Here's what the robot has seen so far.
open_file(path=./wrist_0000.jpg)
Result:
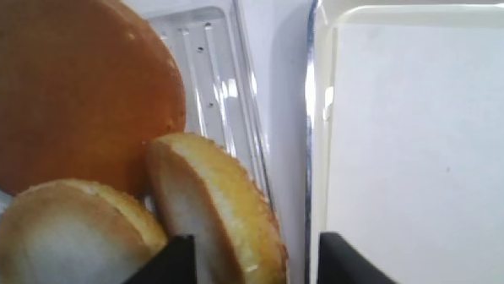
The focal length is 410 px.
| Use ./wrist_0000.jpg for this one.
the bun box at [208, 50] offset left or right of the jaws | Left 2.1 centimeters |
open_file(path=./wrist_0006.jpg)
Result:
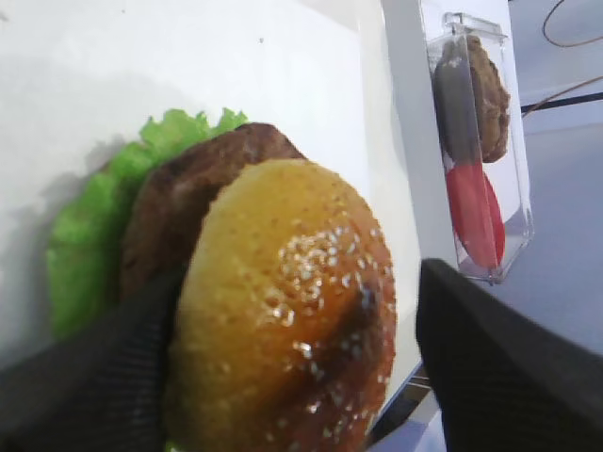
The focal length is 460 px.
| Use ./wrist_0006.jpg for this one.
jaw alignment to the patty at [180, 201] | Left 3.4 centimeters, up 2.5 centimeters |
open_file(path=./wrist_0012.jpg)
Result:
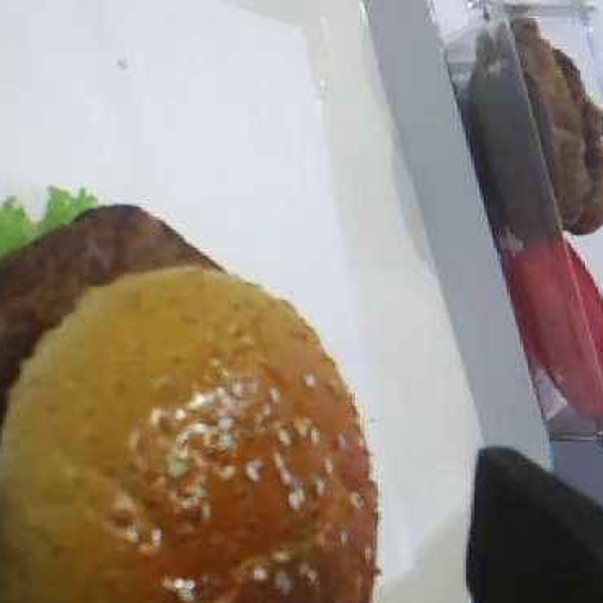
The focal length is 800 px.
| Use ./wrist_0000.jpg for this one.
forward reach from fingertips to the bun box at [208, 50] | 11.2 centimeters |
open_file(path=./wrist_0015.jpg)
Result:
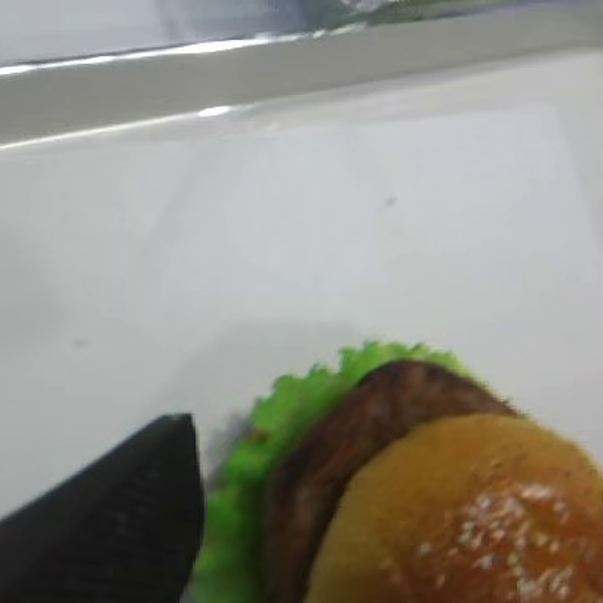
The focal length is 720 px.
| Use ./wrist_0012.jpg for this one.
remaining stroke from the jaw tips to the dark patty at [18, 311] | 3.1 centimeters |
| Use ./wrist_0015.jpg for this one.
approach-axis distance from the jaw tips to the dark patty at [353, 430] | 5.4 centimeters |
